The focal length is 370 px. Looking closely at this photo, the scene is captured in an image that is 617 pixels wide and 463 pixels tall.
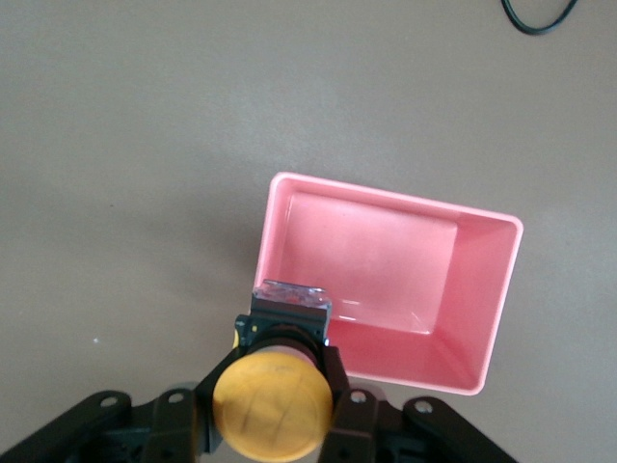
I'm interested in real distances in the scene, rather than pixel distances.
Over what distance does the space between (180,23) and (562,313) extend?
360 mm

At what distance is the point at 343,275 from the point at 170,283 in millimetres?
132

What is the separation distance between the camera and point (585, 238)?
11.16 inches

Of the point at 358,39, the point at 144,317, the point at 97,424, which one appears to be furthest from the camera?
the point at 144,317

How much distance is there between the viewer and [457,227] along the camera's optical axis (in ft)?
0.905

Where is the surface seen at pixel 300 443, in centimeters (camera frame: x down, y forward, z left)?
(6.6, 11.6, 0.3)

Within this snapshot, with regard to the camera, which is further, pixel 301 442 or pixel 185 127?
pixel 185 127

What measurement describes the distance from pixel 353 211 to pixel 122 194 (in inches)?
6.76

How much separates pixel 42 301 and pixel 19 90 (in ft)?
0.514

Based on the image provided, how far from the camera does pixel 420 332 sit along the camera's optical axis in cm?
28.9

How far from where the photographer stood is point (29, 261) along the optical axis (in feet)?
0.921

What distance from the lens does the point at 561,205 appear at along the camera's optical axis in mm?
280

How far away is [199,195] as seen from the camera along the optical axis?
0.277 meters

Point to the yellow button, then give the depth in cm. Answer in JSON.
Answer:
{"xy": [273, 405], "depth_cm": 11.5}

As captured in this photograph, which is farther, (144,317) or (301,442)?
(144,317)

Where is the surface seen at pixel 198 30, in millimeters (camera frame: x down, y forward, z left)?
(-144, 263, 80)

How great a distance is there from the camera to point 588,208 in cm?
28.1

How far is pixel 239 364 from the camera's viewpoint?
0.117 meters
